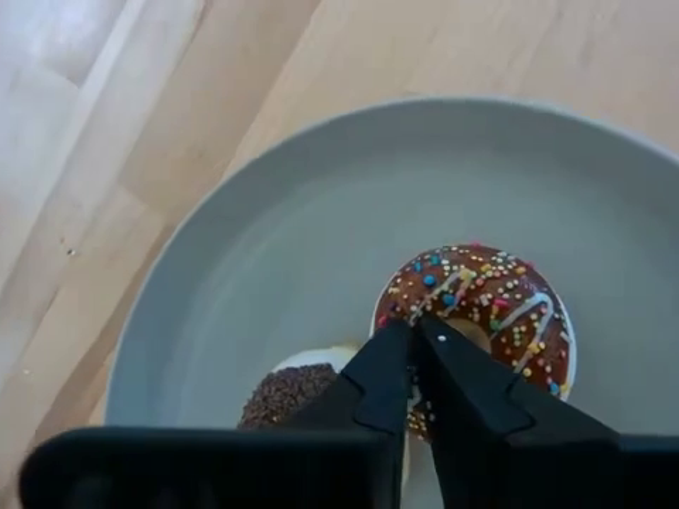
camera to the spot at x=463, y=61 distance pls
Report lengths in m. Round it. 0.14 m
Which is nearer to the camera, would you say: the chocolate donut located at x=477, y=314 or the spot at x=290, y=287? the chocolate donut located at x=477, y=314
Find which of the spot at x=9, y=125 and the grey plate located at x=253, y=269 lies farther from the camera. the spot at x=9, y=125
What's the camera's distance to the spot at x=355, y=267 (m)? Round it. 0.14 m
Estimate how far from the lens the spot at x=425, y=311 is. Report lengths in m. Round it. 0.11 m
